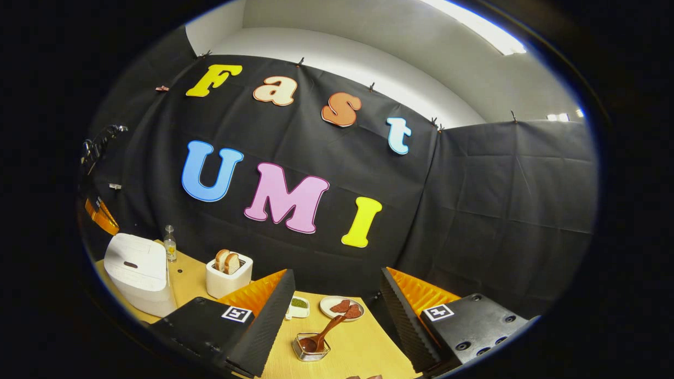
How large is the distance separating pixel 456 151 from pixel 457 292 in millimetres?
974

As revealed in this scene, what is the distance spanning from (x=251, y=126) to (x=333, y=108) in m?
0.469

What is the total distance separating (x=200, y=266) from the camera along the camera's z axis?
55.0 cm

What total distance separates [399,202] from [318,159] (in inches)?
21.65

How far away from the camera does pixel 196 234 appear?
2.178 ft

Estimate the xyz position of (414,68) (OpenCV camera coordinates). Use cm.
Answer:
(92.9, -164.8, 147.3)

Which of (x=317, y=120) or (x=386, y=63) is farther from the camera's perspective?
(x=386, y=63)

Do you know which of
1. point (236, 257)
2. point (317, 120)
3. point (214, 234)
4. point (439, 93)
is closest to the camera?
point (236, 257)

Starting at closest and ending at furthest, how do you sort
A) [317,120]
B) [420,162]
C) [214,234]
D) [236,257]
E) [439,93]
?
[236,257] < [214,234] < [317,120] < [420,162] < [439,93]

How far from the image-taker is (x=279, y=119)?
2.682ft

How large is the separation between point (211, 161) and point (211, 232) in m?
0.407

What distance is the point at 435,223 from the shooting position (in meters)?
0.905

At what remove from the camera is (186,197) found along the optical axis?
2.125ft

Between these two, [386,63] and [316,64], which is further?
[386,63]

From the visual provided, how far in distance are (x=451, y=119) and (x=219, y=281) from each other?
2.229 m

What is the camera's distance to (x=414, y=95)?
53.92 inches

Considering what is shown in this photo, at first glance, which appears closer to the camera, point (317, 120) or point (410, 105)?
point (317, 120)

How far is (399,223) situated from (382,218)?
0.448ft

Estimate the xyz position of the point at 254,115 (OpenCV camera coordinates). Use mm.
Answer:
(-432, -444, 777)

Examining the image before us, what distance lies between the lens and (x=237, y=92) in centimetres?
74.9

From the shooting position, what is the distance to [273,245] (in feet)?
2.555

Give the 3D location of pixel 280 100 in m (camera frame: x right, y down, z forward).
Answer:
(-0.314, -0.561, 0.828)

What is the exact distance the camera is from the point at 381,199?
96.9 cm
